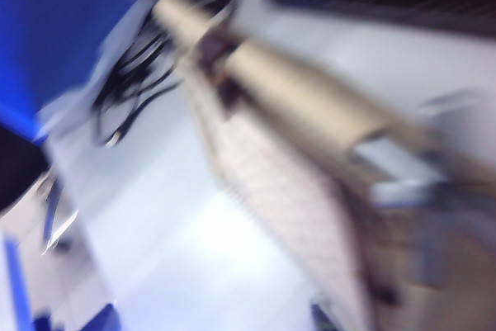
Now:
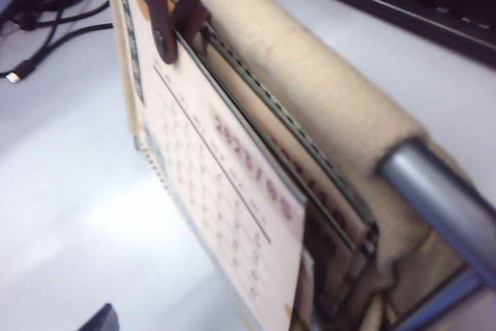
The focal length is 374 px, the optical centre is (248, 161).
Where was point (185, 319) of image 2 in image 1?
[262, 289]
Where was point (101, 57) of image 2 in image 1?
[172, 111]
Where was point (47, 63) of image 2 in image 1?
[135, 126]
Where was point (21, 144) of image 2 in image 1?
[127, 189]
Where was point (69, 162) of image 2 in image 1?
[162, 193]
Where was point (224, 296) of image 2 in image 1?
[288, 267]
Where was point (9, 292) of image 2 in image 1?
[136, 295]
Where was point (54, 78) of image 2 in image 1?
[142, 136]
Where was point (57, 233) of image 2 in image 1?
[162, 246]
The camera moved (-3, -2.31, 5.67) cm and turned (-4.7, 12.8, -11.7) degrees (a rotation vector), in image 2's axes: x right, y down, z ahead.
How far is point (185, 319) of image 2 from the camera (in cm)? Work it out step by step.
Match in image 1: (262, 289)
Lens distortion: small
Without the rotation = (262, 289) rotated by (4.7, -12.8, 11.7) degrees = (155, 250)
Disparity in y = 250 − 319 = -69 px
Pixels from centre = 250 − 161 = 89 px
Depth = (focal length × move down − pixels from centre × move ahead) / disparity = (374 × (-2.31) − 89 × 5.67) / (-69) = (-863.94 − 504.63) / (-69) = -1368.57 / (-69) = 19.8 cm
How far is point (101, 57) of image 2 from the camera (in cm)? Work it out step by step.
Match in image 1: (172, 111)
Lens distortion: small
Without the rotation = (172, 111) rotated by (4.7, -12.8, 11.7) degrees = (94, 50)
Disparity in x = 94 − 101 = -7 px, too small to triangulate
Estimated depth ≈ 33.1 cm
